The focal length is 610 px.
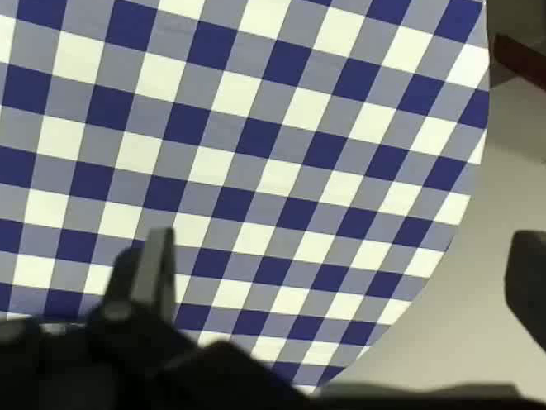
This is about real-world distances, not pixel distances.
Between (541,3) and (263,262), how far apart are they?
52.11 inches

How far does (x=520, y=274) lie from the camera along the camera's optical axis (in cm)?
16.1

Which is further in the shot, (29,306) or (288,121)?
(29,306)

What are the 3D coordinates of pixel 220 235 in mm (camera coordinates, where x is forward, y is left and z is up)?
(701, 61, -36)

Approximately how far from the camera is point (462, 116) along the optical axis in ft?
2.271

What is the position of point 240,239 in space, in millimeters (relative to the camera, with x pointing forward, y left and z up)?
(710, 39, -40)

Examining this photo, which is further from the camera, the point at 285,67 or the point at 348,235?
the point at 348,235

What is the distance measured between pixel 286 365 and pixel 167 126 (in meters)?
0.404

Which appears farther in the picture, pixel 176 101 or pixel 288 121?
pixel 288 121

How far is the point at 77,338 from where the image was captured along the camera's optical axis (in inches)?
4.46

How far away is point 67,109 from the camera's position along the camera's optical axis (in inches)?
22.58

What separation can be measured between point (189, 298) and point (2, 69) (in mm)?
347

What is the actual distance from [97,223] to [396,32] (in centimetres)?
37.2

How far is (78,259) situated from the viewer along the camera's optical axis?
671 millimetres

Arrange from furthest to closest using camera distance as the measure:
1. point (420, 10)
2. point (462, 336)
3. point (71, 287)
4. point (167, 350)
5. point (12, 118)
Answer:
point (462, 336)
point (71, 287)
point (420, 10)
point (12, 118)
point (167, 350)

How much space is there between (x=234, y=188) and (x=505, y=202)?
0.763 meters

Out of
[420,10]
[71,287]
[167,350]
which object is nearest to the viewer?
[167,350]

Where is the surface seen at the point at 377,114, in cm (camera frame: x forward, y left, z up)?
(66.3, -11.2, 9.8)

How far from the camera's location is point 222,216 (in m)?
0.686

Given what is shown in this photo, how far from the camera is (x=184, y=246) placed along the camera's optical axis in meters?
0.696

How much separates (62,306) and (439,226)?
470mm

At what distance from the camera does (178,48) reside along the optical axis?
0.567 meters

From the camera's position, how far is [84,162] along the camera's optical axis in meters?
0.609
